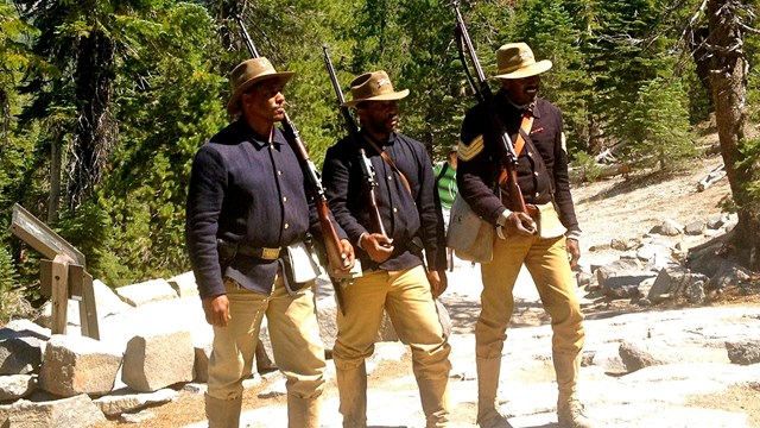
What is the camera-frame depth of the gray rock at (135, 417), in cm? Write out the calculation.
Opposite edges: (119, 420), (155, 414)
Real span across the line of sight ≈ 33.0 cm
Apparent span = sqrt((155 - 119)^2 + (420 - 414)^2) = 36 px
Focal length ≈ 890 px
Depth = focal length * real span / apparent span = 890 * 33.0 / 36 = 815.8 cm
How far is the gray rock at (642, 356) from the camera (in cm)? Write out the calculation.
Opposite edges: (622, 362), (666, 362)
Real span across the line of sight ≈ 34.2 cm
Apparent span = 666 - 622 = 44 px
Depth = focal length * real span / apparent span = 890 * 34.2 / 44 = 691.8 cm
